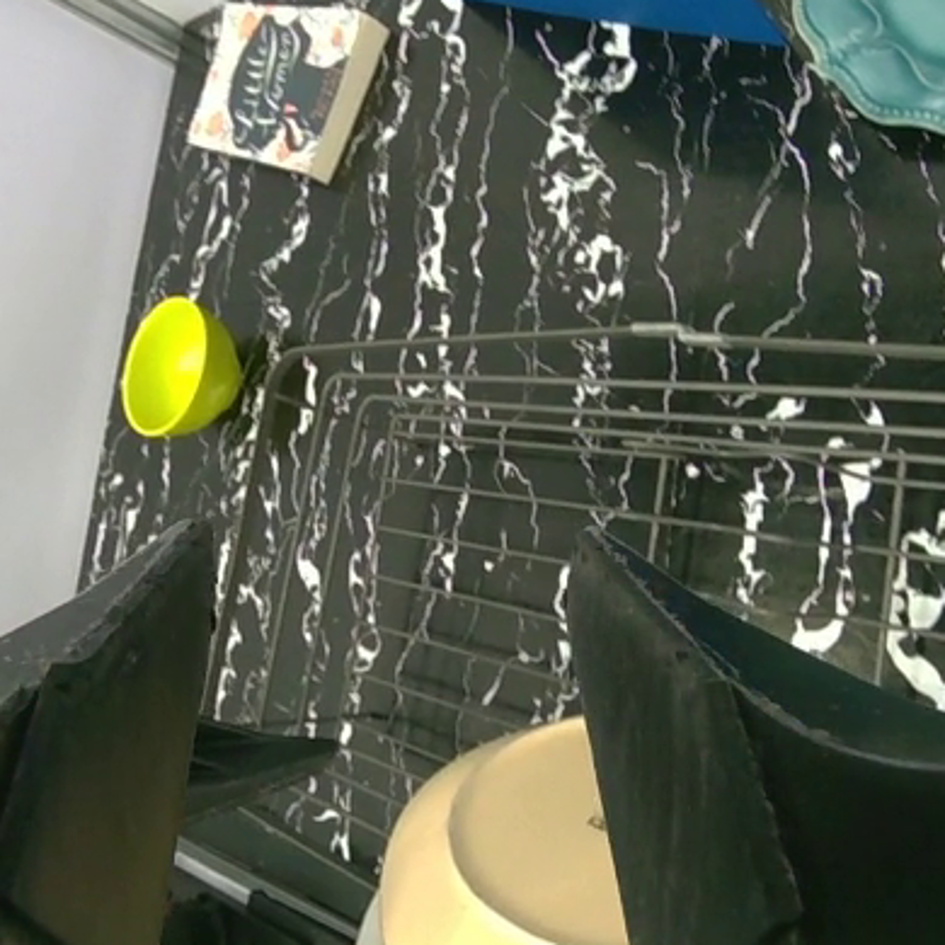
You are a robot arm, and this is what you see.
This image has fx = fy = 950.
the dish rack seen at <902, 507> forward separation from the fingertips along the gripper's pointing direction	15.4 cm
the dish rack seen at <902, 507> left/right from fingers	right 22.6 cm
